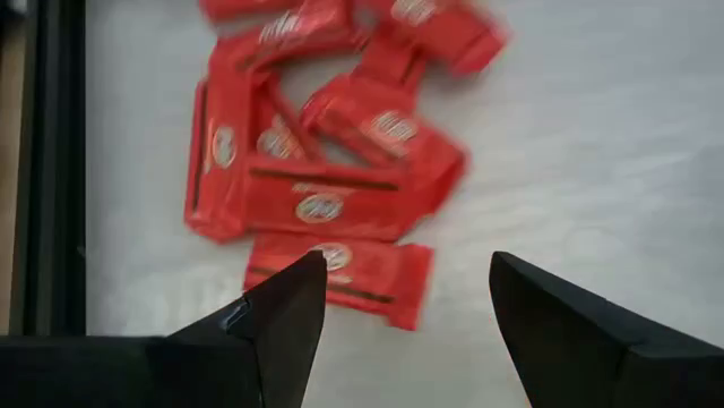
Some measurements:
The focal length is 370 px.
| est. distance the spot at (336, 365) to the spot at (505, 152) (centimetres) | 13.1 |
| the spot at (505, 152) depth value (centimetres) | 18.4 |
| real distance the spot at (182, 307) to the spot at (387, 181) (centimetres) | 11.8 |
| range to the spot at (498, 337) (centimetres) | 16.4 |
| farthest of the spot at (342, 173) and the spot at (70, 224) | spot at (70, 224) |
